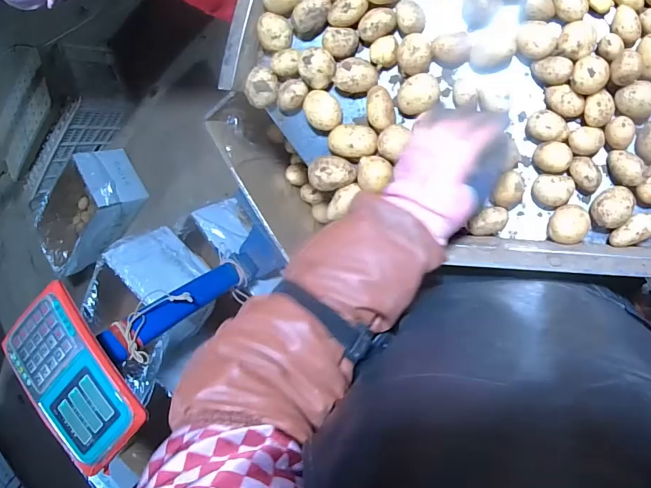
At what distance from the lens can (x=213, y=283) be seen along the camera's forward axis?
1.00 meters

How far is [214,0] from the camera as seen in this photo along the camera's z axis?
0.73 meters

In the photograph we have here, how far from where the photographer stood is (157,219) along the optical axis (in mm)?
1880

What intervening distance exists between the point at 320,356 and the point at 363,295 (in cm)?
6.2

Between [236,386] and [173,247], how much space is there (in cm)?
101.0

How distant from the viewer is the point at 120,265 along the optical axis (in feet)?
3.36

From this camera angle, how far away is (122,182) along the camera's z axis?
1.66 meters

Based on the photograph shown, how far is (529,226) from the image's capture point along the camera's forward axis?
496 mm

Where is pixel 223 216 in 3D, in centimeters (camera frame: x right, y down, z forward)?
(-31.3, -8.1, 130.0)

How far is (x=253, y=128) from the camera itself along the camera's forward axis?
33.60 inches

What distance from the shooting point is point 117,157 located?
5.593ft

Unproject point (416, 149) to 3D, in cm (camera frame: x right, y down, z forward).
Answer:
(8.5, -9.1, 41.4)

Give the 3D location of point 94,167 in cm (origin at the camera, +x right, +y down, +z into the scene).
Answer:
(-95.1, -29.2, 155.7)

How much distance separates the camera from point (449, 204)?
1.258 ft

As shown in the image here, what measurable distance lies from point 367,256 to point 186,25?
172.2cm
